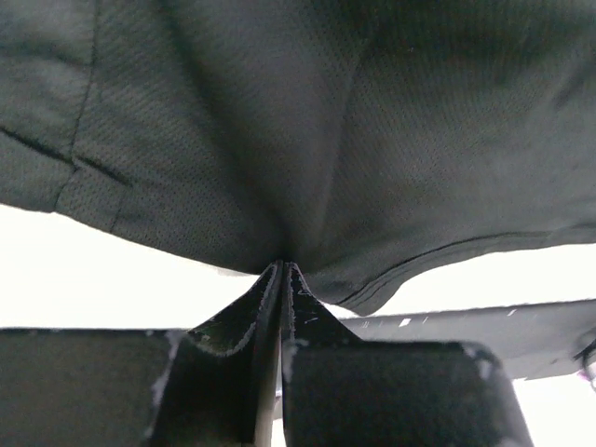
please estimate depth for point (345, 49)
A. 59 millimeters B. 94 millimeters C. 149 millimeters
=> B. 94 millimeters
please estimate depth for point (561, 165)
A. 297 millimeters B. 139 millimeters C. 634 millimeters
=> B. 139 millimeters
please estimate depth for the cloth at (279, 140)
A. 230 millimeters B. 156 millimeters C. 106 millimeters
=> C. 106 millimeters
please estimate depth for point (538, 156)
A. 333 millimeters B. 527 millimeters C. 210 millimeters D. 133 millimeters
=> D. 133 millimeters
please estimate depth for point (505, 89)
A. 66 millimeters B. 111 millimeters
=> B. 111 millimeters
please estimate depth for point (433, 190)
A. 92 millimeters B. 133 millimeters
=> B. 133 millimeters
